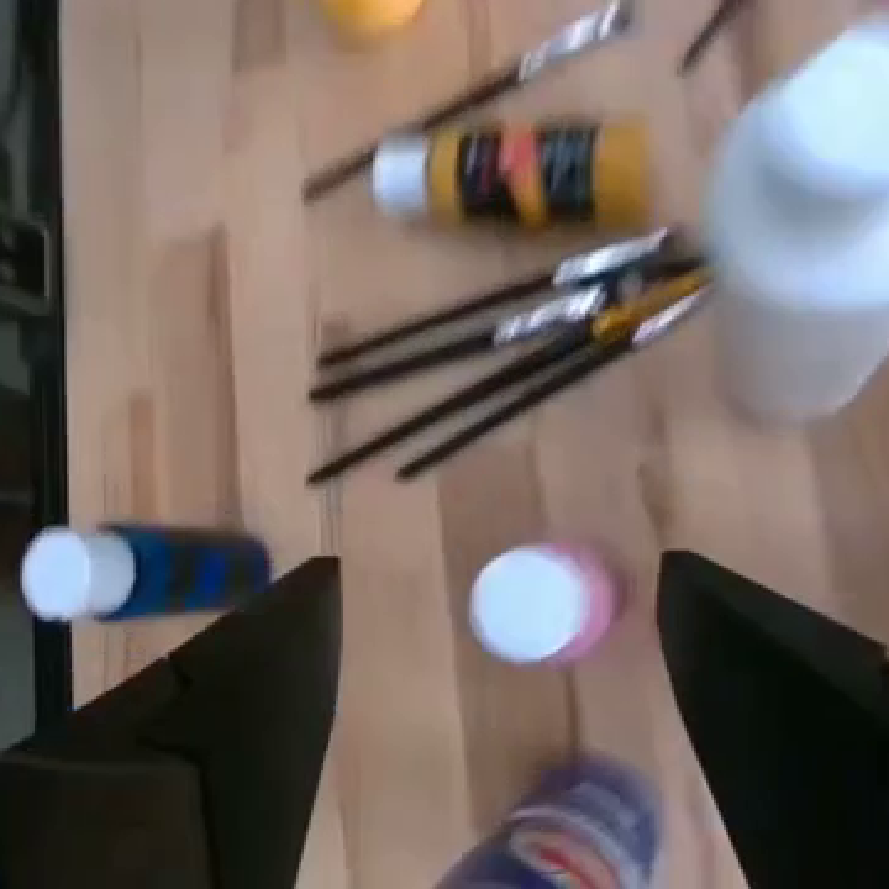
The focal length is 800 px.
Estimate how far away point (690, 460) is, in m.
0.28
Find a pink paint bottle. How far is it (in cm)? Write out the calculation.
Location: (546, 591)
Opposite edges: (544, 544), (544, 660)
Apparent span = 660 - 544 = 116 px
Real span ≈ 2.7 cm
Depth = focal length · real span / apparent span = 800 · 2.7 / 116 = 18.6 cm
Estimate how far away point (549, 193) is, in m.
0.29
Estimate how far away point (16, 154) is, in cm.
40.5
